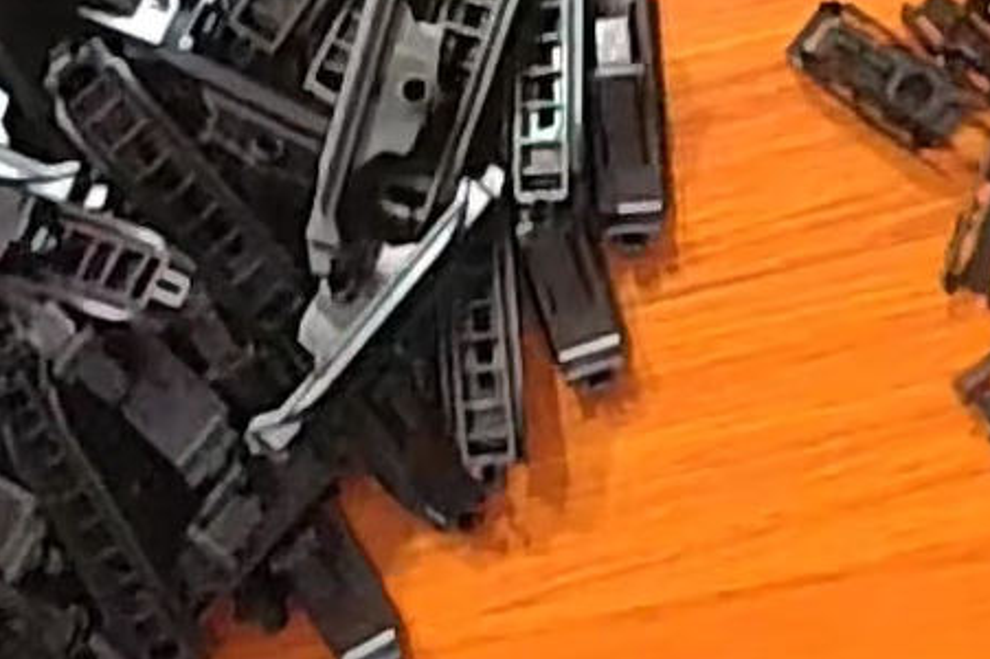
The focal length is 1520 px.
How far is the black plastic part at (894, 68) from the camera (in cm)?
35.3
